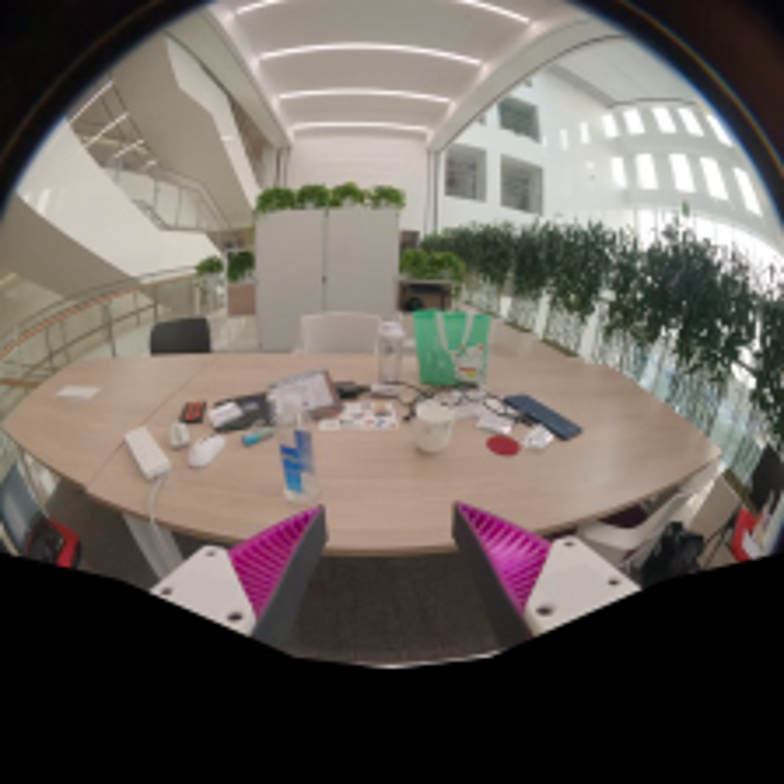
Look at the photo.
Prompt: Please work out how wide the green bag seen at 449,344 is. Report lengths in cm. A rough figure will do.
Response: 23

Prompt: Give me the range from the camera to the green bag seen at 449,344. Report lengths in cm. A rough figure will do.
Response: 103

